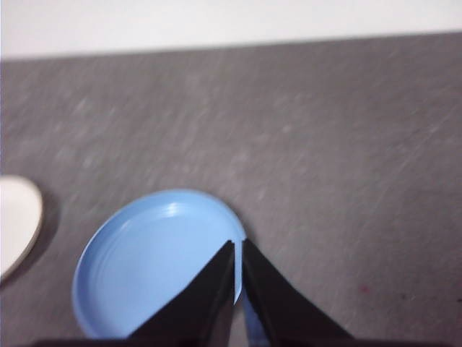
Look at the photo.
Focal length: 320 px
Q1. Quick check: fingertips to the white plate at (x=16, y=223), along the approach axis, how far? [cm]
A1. Estimated 29.2 cm.

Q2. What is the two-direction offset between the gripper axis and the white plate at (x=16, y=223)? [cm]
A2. The alignment correction needed for the white plate at (x=16, y=223) in gripper coordinates is 30.5 cm left and 15.6 cm down.

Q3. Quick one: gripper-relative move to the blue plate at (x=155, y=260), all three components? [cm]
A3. About 9.8 cm left, 16.8 cm down and 22.2 cm forward.

